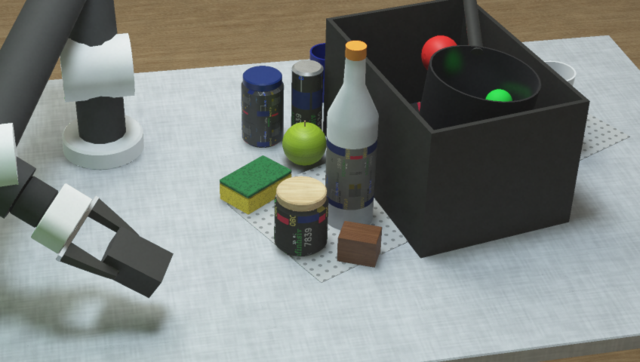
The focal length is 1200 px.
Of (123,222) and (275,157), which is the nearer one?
(123,222)

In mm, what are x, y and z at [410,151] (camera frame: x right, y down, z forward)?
(132, -42, 1748)

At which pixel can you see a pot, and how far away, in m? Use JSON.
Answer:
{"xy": [475, 80], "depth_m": 1.888}

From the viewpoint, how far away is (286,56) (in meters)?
4.106

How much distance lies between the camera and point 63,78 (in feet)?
6.151

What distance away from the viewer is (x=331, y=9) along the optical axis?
441.3cm

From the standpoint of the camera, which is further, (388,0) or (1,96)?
(388,0)

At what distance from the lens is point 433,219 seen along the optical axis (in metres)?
1.758

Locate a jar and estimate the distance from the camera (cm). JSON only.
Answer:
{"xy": [262, 106], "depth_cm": 198.2}

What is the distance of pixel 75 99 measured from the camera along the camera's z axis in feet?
6.271

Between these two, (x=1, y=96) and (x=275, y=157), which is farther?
(x=275, y=157)

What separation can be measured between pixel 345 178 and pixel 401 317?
0.237m

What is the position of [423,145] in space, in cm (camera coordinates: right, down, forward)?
(14.7, -5.0, 170.0)

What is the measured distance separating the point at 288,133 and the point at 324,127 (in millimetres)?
121

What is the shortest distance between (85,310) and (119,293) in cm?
5.7

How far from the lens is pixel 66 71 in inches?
73.70

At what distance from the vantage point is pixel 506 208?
180.5 centimetres

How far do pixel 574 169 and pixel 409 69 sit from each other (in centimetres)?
38.5

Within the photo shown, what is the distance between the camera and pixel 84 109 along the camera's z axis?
193.7cm
